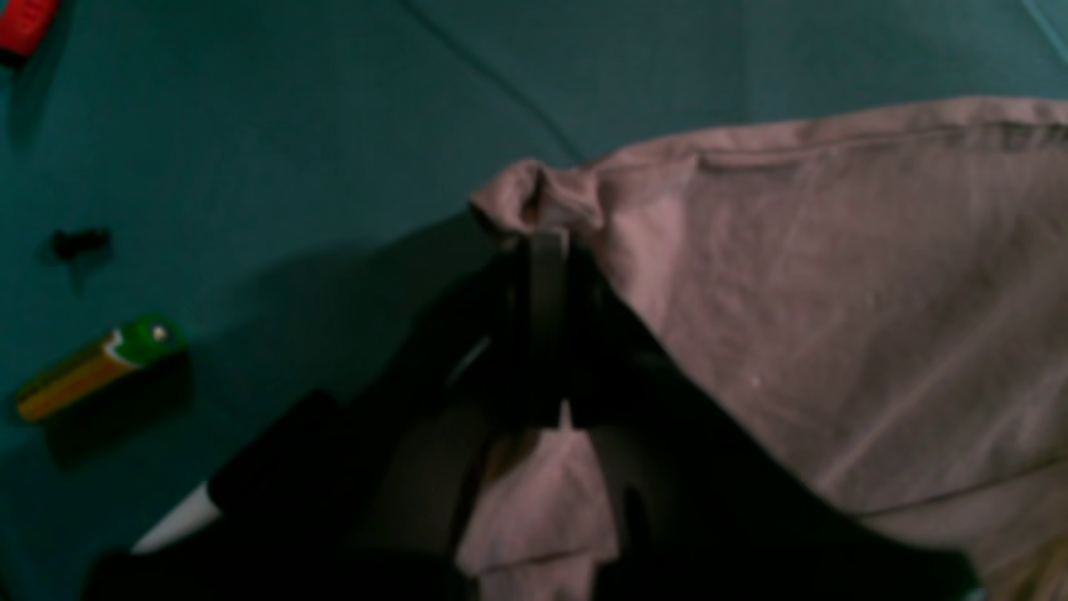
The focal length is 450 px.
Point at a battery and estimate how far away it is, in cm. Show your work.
Pixel: (143, 340)
Endpoints: (86, 346), (106, 386)
Span in pixels = √((106 − 86)² + (386 − 346)²) = 45 px
True span ≈ 1.3 cm
Distance = focal length × true span ÷ span in pixels = 450 × 1.3 ÷ 45 = 13.0 cm
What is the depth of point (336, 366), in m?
0.148
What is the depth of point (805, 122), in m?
0.153
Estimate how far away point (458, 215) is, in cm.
14.7
